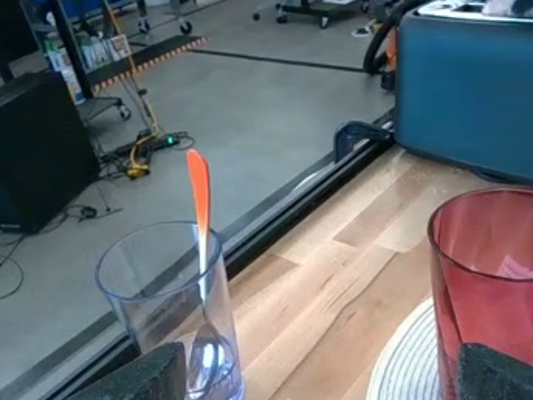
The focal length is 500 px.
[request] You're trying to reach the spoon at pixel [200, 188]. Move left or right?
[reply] Left, no doubt.
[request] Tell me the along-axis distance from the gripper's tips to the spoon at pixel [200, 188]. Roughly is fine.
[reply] Approx. 9 inches.
